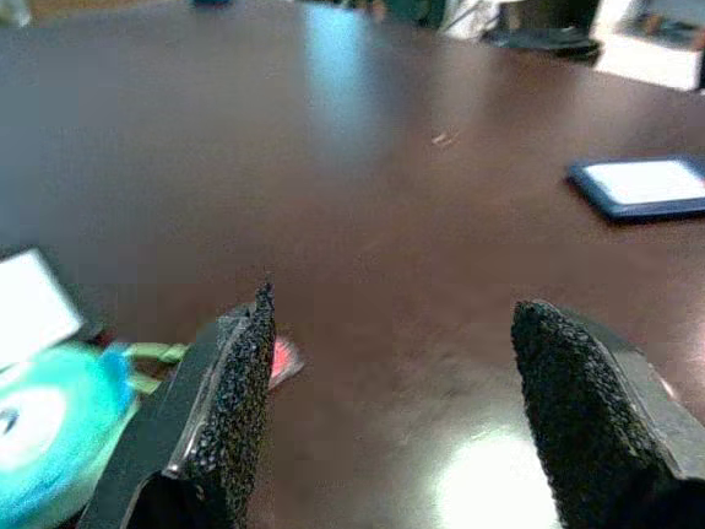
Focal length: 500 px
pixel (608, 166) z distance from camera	35.7 centimeters
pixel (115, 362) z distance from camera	17.5 centimeters
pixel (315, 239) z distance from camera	29.4 centimeters
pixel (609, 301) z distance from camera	25.9 centimeters
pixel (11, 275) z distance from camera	25.9 centimeters
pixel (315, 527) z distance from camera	16.8 centimeters
